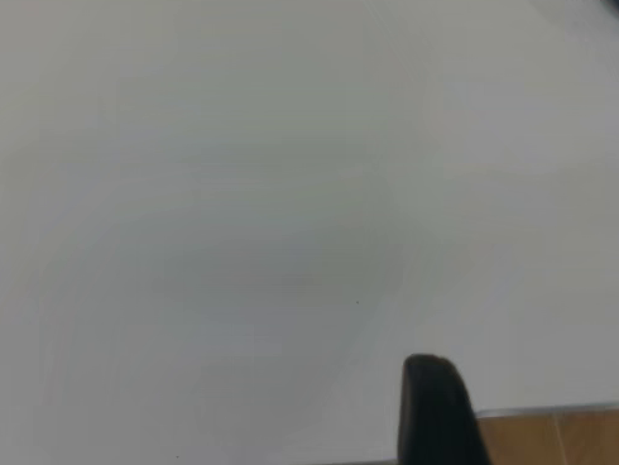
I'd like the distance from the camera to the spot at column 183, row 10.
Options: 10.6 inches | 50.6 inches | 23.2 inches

23.2 inches

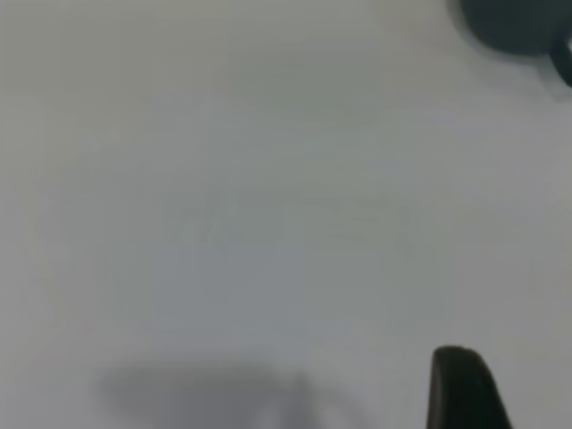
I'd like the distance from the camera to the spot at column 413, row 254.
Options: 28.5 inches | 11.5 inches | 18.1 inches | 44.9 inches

18.1 inches

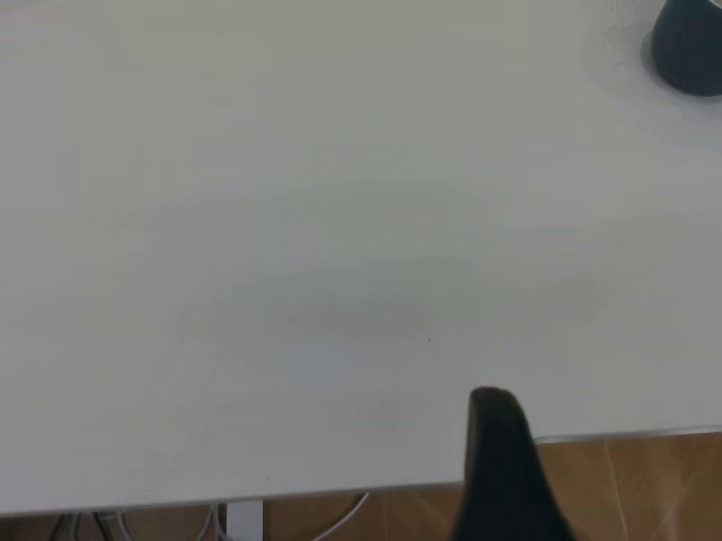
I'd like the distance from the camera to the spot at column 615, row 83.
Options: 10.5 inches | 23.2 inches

23.2 inches

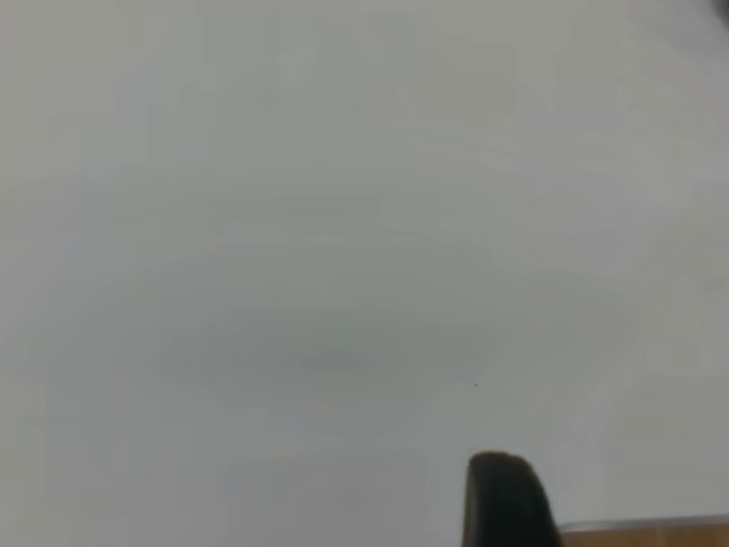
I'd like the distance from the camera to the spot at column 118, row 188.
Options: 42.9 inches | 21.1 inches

21.1 inches

